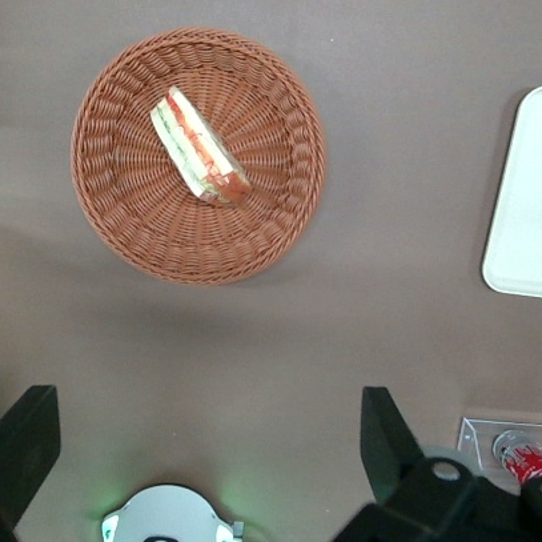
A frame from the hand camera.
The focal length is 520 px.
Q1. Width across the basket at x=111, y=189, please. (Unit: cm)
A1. 29

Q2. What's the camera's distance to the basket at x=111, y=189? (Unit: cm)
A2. 63

